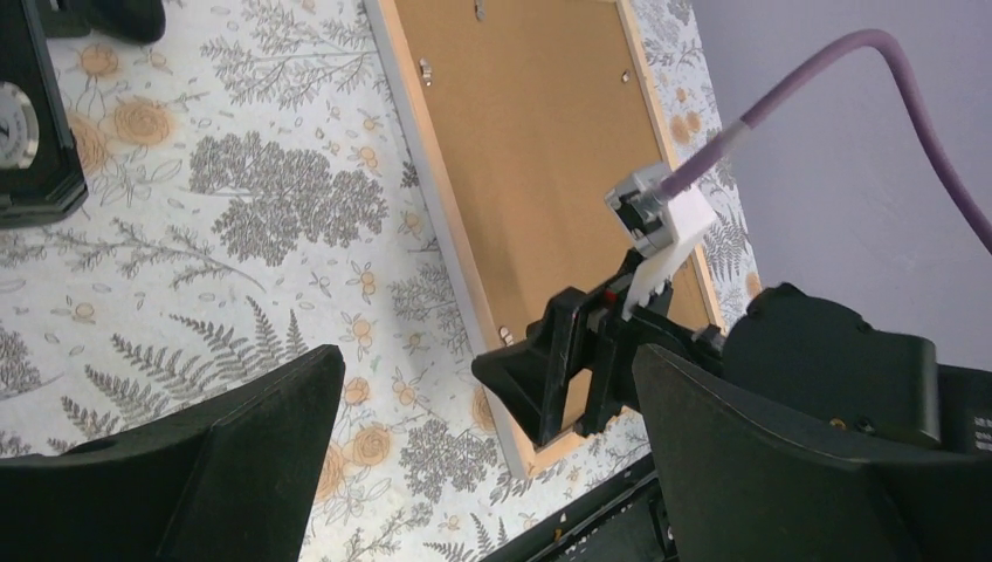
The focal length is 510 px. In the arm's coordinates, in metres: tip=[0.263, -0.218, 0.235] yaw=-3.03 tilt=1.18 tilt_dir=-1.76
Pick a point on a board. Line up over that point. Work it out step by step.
Board: at (522, 84)
Going straight down, the gripper lands at: (289, 372)
Offset right in the image ≈ 0.184 m
Offset up in the image ≈ 0.275 m
Image right, in the arm's axes = (cos(yaw), sin(yaw)) = (cos(-3.03), sin(-3.03)) = (-0.994, -0.111)
Image up, in the arm's axes = (-sin(yaw), cos(yaw)) = (0.111, -0.994)
Move = offset right × image right + offset up × image up = 0.184 × (-0.994, -0.111) + 0.275 × (0.111, -0.994) = (-0.152, -0.294) m
Target = tip + move = (0.263, -0.218) + (-0.152, -0.294) = (0.111, -0.512) m
Distance to move = √((-0.152)² + (-0.294)²) = 0.331 m
Lined up already (within 0.02 m)? 0.331 ≥ 0.02, so no
